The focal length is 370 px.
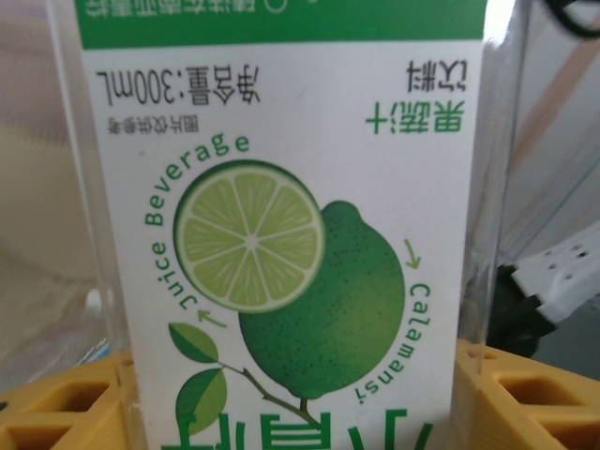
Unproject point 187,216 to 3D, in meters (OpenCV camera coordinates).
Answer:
(-0.017, -0.001, 0.056)

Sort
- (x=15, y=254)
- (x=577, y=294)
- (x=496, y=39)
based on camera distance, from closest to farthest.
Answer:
1. (x=496, y=39)
2. (x=577, y=294)
3. (x=15, y=254)

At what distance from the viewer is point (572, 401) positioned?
62 millimetres

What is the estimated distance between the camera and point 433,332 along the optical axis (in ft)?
0.199

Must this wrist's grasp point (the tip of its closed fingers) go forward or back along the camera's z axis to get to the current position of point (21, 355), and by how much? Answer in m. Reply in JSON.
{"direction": "forward", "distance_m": 0.274}

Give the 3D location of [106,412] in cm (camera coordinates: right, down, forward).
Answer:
(-3.2, 3.2, 6.1)

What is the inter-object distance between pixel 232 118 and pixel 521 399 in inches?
2.98

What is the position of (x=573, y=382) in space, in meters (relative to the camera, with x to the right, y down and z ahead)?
(0.051, 0.029, 0.067)

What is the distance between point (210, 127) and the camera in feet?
0.174

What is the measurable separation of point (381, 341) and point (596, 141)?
28.52 inches

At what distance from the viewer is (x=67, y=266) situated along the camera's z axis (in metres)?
0.430

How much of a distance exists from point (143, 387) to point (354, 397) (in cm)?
3.7

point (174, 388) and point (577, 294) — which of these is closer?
point (174, 388)

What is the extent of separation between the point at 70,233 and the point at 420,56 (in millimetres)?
436

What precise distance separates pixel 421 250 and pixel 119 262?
48mm

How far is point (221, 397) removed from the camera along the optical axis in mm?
63

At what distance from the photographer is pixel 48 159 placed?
33.1 centimetres

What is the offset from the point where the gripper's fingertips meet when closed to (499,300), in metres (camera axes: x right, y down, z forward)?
(0.228, 0.054, 0.315)

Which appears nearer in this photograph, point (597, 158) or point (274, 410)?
point (274, 410)

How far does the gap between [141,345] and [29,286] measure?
0.472 metres

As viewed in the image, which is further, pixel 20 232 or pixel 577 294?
pixel 20 232

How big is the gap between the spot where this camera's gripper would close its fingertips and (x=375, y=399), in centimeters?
3.3

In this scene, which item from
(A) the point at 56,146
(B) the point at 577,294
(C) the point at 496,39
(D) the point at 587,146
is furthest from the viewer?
(D) the point at 587,146

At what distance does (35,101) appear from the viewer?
293 millimetres

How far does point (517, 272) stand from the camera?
40.9 centimetres

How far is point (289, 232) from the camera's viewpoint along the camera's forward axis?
56 millimetres

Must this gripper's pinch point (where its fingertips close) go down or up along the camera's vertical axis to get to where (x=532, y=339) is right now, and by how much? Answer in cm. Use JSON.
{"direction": "down", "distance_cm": 9.6}
